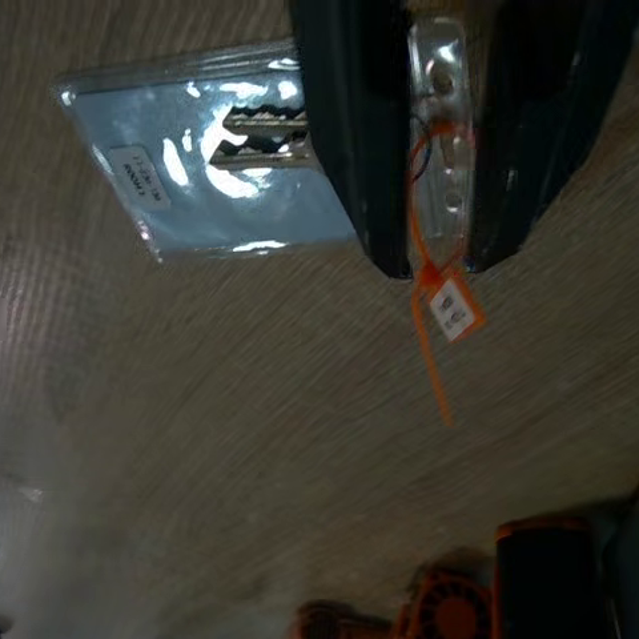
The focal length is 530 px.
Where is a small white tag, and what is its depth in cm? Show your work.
Position in the image: (133, 169)
Endpoints: (123, 147), (154, 209)
Size in the image = sqrt((154 - 123)^2 + (209 - 147)^2) = 69 px
Actual size: about 2.0 cm
Depth = focal length * actual size / size in the image = 530 * 2.0 / 69 = 15.4 cm
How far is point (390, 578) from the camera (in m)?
0.380
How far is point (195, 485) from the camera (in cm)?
30.1
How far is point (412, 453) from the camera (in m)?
0.259
